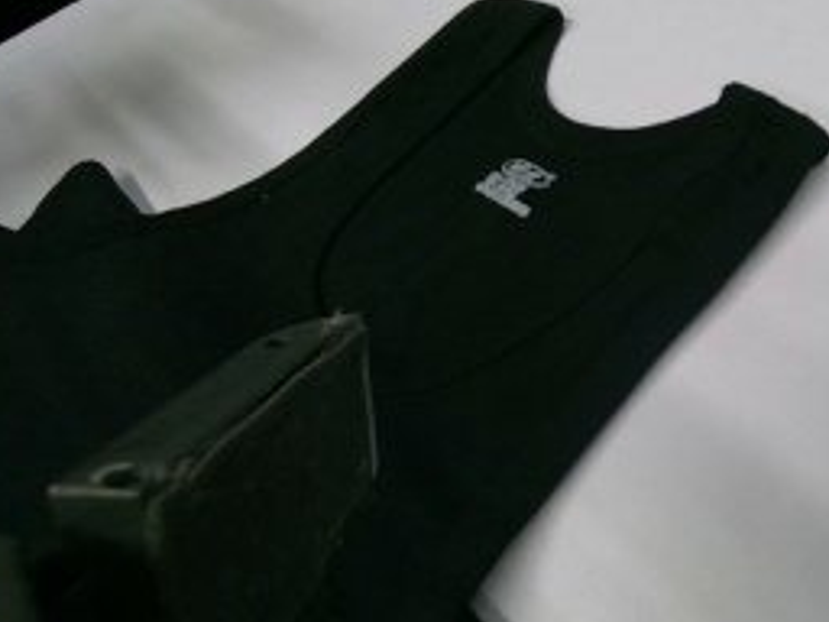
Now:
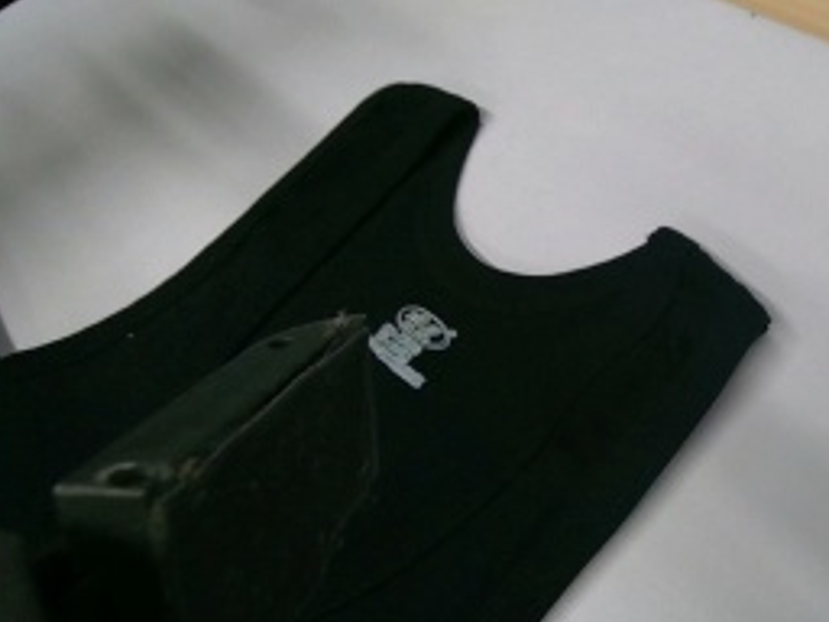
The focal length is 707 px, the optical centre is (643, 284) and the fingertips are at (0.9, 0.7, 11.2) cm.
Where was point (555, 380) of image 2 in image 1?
[646, 200]
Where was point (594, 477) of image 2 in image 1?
[686, 264]
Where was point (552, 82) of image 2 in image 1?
out of view
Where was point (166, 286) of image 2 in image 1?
[294, 159]
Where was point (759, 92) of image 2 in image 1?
out of view
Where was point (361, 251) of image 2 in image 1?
[466, 122]
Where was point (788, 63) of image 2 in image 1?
out of view
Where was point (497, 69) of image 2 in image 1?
out of view
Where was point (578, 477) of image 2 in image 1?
[672, 266]
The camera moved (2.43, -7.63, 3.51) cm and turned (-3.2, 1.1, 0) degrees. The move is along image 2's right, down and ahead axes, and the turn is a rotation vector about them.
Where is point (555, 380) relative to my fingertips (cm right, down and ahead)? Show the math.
In image 1: (646, 200)
Lens distortion: small
Corrected for the turn = (646, 200) rotated by (3.2, -1.1, 0) degrees = (632, 160)
Shift in y = 160 - 380 = -220 px
Pixels from centre = 160 - 284 = -124 px
Depth = (focal length * move down - pixels from centre * move ahead) / shift = (707 * (-7.63) - (-124) * 3.51) / (-220) = (-5394.41 - (-435.24)) / (-220) = -4959.17 / (-220) = 22.5 cm
Right of the camera = (x - centre x) * depth / focal length = (555 - 643) * 22.5 / 707 = -2.8 cm
Down from the camera = (y - centre y) * depth / focal length = (380 - 284) * 22.5 / 707 = 3.1 cm
From the fingertips = (right, down, depth) - fingertips = (-2.8, 3.1, 22.5) - (0.9, 0.7, 11.2) = (-3.7, 2.4, 11.3) cm
Between the fingers? no
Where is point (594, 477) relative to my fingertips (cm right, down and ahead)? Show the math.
In image 1: (686, 264)
Lens distortion: small
Corrected for the turn = (686, 264) rotated by (3.2, -1.1, 0) degrees = (673, 224)
Shift in y = 224 - 477 = -253 px
Pixels from centre = 224 - 284 = -60 px
Depth = (focal length * move down - pixels from centre * move ahead) / shift = (707 * (-7.63) - (-60) * 3.51) / (-253) = (-5394.41 - (-210.6)) / (-253) = -5183.81 / (-253) = 20.5 cm
Right of the camera = (x - centre x) * depth / focal length = (594 - 643) * 20.5 / 707 = -1.4 cm
Down from the camera = (y - centre y) * depth / focal length = (477 - 284) * 20.5 / 707 = 5.6 cm
From the fingertips = (right, down, depth) - fingertips = (-1.4, 5.6, 20.5) - (0.9, 0.7, 11.2) = (-2.3, 4.9, 9.3) cm
Between the fingers? no
